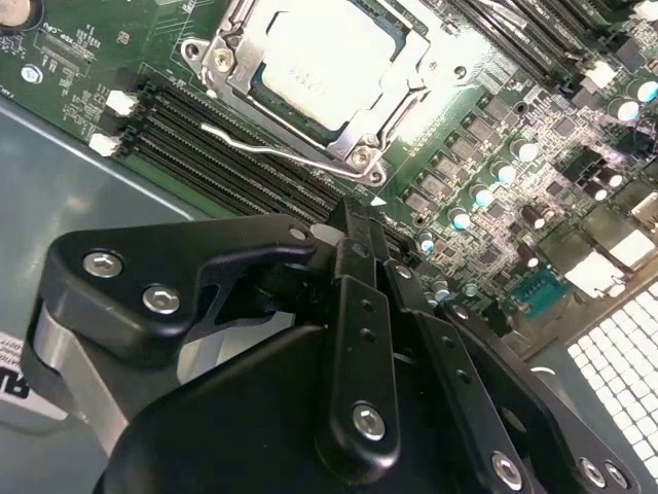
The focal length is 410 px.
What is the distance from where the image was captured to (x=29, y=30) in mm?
161

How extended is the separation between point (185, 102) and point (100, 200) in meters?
0.060

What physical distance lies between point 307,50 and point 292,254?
0.304ft

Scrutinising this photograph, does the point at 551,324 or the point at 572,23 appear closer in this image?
the point at 572,23

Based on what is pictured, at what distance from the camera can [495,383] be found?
99mm

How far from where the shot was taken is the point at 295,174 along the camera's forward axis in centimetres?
18.8

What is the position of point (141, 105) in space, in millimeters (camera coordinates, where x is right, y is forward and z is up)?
(-75, 163, 56)

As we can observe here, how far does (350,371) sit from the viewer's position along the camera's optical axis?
7.0cm

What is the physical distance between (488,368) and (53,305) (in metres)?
0.095

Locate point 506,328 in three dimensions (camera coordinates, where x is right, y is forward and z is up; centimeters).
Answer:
(9.2, 20.7, -4.3)

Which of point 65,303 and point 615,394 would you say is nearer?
point 65,303

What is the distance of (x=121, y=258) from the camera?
74 mm

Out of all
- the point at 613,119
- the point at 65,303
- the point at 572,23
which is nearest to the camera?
the point at 65,303

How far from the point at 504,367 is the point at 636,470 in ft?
0.314

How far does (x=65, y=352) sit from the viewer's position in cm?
6.9

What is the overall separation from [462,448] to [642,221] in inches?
6.74

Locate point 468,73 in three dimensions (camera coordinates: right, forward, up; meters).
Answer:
(0.058, 0.166, 0.070)

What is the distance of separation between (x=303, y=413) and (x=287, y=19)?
141 mm

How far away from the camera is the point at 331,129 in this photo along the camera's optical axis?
0.564ft

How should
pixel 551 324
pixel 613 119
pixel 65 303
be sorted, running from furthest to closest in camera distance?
pixel 551 324 → pixel 613 119 → pixel 65 303

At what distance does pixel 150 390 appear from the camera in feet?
0.214

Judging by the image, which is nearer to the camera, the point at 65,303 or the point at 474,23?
the point at 65,303

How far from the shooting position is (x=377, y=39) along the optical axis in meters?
0.154
